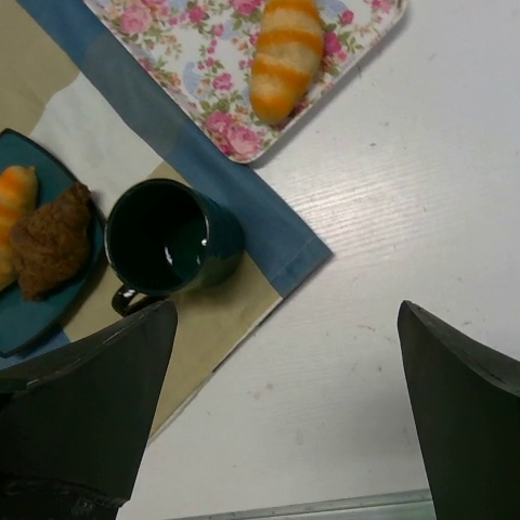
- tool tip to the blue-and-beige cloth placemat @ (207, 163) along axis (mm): 243
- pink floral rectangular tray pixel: (174, 44)
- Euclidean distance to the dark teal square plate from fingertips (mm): 384
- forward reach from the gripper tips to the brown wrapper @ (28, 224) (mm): no brown wrapper visible
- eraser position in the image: no eraser in this image
